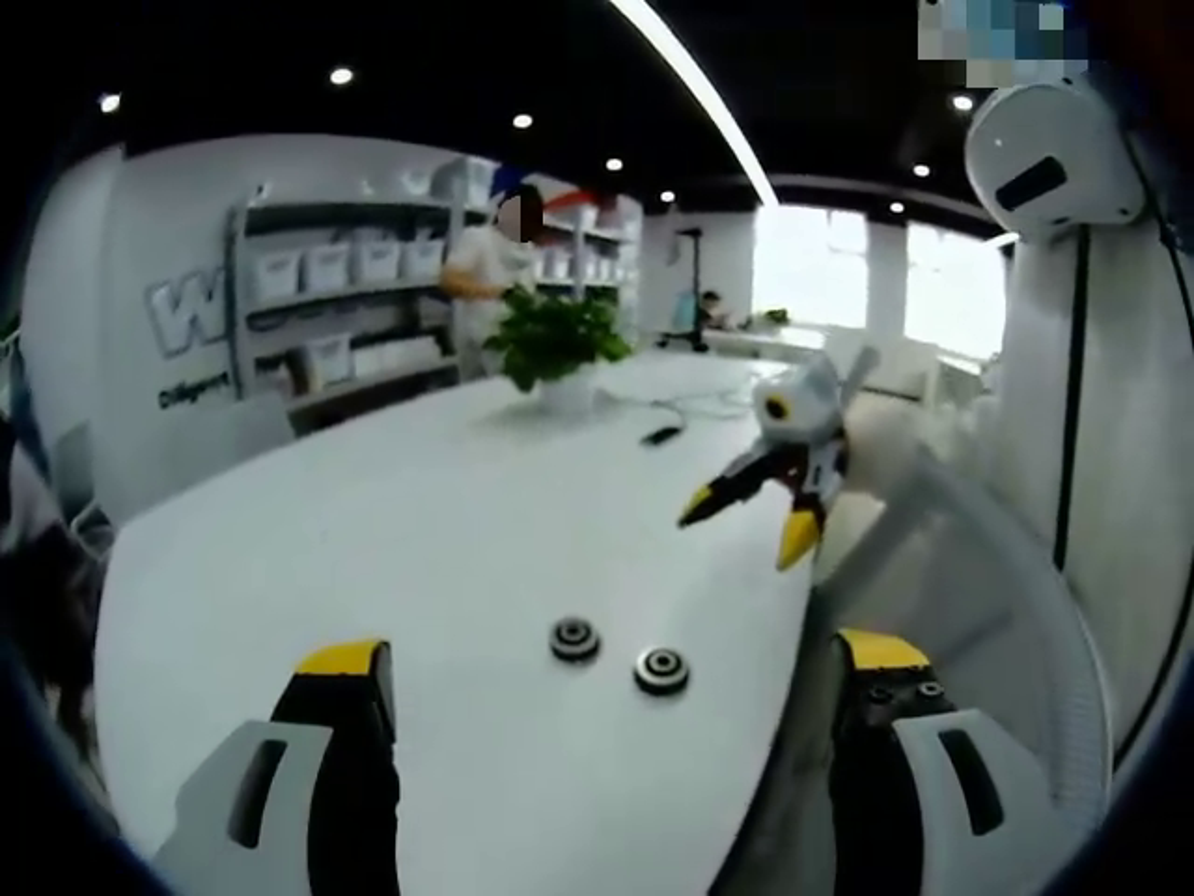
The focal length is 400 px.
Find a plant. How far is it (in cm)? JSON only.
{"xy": [549, 335], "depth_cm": 85.1}
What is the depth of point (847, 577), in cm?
32.9
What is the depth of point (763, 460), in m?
0.359
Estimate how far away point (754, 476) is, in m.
0.357
